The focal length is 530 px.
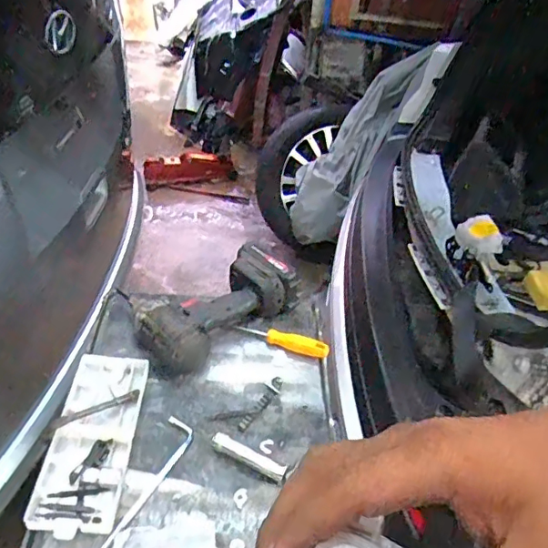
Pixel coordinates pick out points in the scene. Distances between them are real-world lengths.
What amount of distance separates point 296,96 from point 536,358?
2.045 meters

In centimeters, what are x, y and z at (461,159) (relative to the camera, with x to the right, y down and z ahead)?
(55.4, -33.7, 155.7)

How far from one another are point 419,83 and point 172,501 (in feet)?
5.371

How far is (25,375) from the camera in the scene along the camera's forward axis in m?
1.241

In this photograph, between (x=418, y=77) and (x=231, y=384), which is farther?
(x=418, y=77)

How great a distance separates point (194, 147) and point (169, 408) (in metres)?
2.365

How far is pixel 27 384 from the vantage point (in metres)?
1.241

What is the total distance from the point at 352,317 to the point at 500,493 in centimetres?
119.0

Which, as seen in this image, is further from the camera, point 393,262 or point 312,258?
point 312,258

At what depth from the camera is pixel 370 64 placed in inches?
82.59

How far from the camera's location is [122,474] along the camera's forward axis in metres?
0.572

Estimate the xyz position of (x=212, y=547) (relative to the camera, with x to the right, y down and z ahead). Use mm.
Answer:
(-61, 271, 522)

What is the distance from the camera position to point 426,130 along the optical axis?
5.513 ft

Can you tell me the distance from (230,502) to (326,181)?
152.7 cm

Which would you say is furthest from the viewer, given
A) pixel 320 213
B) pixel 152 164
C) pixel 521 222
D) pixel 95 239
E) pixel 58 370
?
pixel 152 164

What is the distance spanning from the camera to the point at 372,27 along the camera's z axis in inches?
80.07

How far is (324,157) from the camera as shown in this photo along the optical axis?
2.001 metres

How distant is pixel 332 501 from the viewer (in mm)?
231

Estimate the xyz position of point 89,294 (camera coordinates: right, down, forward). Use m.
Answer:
(-0.502, 0.056, 1.437)

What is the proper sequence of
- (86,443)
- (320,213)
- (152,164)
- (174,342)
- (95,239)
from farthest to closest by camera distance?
(152,164) → (320,213) → (95,239) → (174,342) → (86,443)

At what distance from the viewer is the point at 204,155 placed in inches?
103.64

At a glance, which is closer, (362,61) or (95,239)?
(95,239)

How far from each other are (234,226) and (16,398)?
1346 mm
